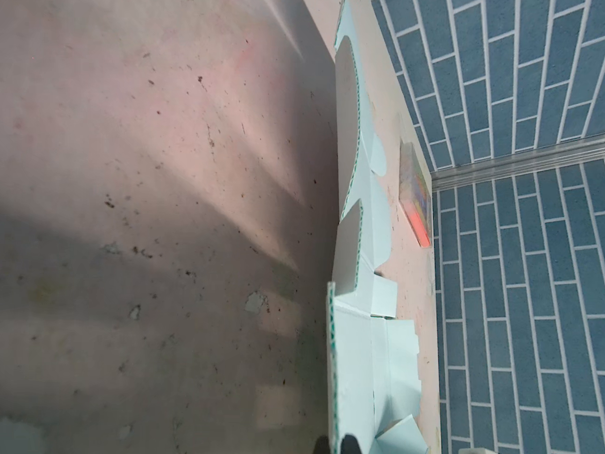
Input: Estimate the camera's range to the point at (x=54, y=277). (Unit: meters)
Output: 0.098 meters.
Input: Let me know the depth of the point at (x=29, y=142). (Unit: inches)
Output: 4.0 inches.
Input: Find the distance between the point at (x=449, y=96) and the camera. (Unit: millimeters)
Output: 593 millimeters.
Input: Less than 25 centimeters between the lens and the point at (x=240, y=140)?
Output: Yes.
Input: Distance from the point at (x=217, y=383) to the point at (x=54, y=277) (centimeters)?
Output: 7.2 centimeters.
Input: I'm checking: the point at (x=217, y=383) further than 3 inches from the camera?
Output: Yes.
